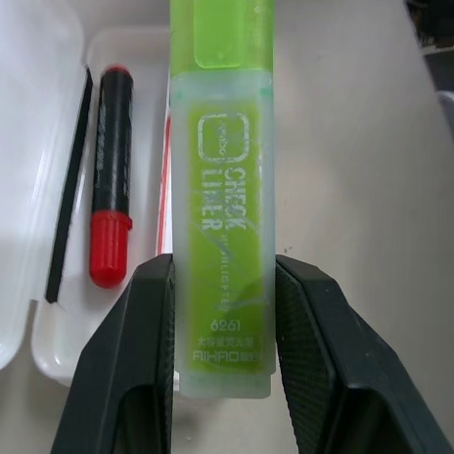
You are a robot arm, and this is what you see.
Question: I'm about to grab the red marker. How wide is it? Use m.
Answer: Roughly 0.016 m.

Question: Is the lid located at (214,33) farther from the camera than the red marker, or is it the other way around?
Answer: The red marker is further.

